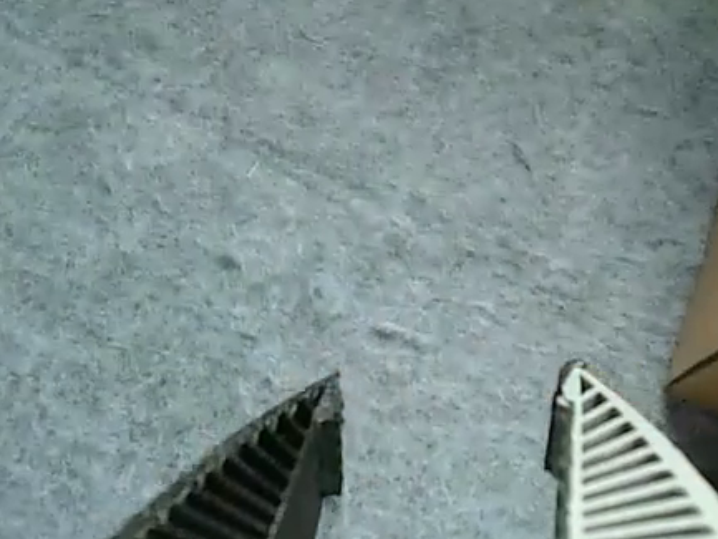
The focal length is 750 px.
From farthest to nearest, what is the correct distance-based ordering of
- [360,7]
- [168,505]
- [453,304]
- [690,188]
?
1. [360,7]
2. [690,188]
3. [453,304]
4. [168,505]

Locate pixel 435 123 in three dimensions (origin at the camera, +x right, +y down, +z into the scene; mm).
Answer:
(26, -49, 251)

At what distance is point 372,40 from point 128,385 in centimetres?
14.3

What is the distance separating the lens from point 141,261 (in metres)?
0.224

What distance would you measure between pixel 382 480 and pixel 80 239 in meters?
0.114

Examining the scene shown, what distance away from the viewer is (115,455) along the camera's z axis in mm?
200

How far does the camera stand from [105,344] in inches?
8.37

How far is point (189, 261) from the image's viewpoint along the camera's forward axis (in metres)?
0.225

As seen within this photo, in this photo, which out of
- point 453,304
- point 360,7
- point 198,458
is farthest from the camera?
point 360,7

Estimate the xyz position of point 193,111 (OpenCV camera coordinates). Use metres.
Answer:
(-0.054, -0.051, 0.248)

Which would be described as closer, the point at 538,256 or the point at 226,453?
the point at 226,453

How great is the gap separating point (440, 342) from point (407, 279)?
0.022 m

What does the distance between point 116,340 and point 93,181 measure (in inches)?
2.11

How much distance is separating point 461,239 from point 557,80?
0.074 m

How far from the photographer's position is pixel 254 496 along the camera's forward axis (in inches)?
4.02

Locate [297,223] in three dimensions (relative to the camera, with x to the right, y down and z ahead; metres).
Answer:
(-0.019, -0.014, 0.232)

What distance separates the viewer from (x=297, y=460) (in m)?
0.111

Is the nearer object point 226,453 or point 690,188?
point 226,453

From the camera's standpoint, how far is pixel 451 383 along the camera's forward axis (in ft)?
0.696

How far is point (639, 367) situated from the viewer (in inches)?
8.56

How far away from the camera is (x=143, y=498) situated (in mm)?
195

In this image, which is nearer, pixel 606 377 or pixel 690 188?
pixel 606 377

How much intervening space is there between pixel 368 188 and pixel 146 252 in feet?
0.233
